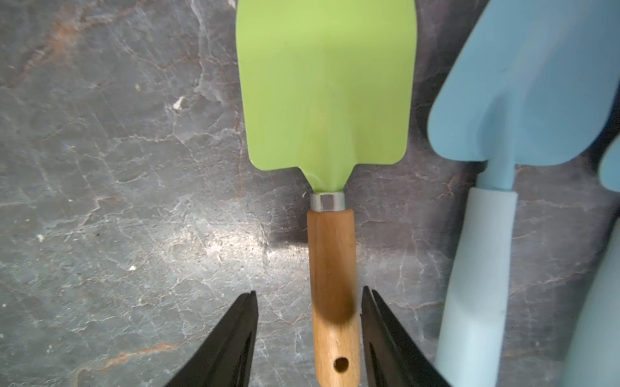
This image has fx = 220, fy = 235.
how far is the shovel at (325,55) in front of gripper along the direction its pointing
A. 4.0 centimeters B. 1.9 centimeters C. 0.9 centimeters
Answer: A
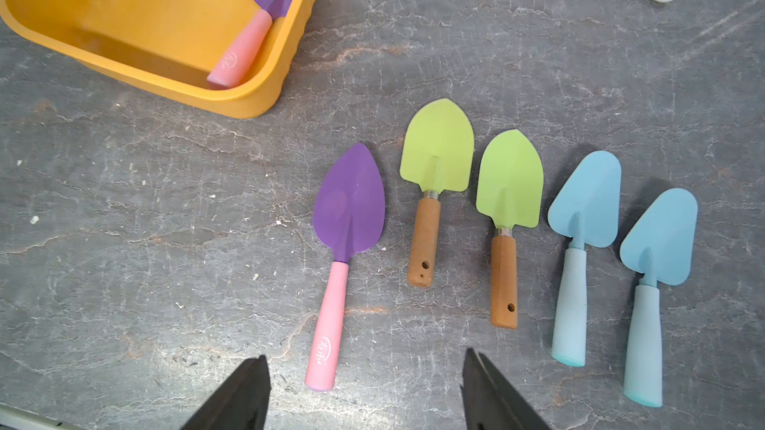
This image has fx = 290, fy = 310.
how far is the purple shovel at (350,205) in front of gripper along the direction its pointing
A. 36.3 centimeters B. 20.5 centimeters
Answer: B
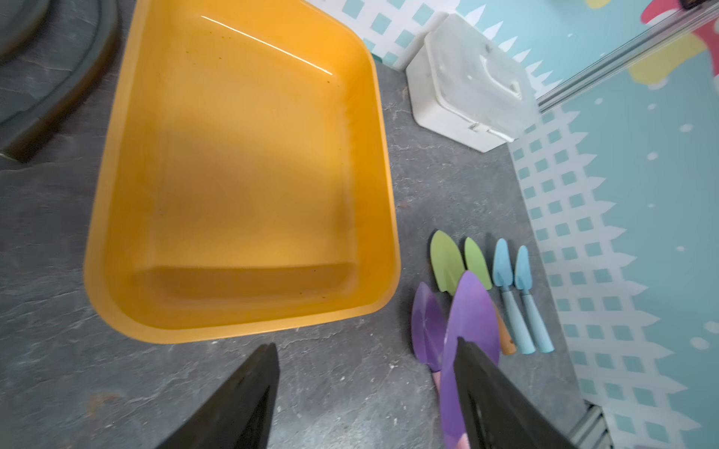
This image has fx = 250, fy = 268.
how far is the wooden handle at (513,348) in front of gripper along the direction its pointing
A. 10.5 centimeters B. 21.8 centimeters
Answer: B
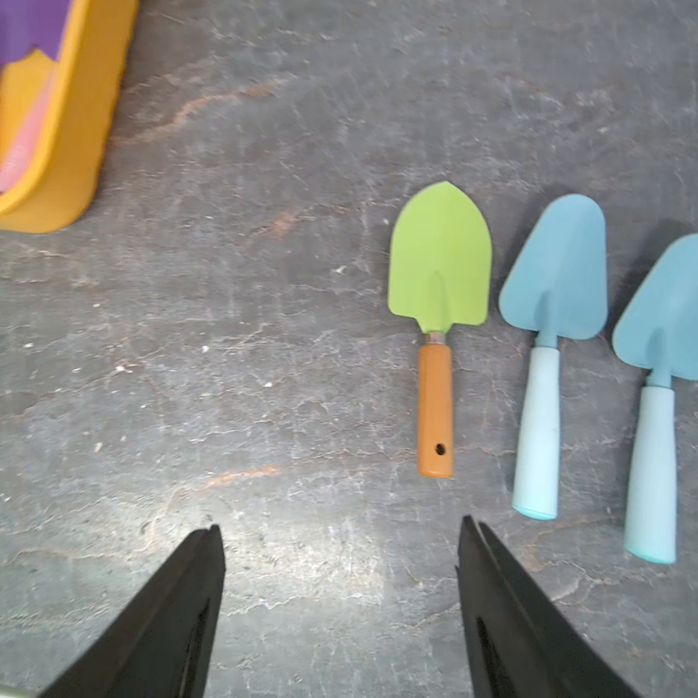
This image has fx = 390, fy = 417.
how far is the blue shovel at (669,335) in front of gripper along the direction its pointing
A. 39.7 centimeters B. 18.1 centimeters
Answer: B
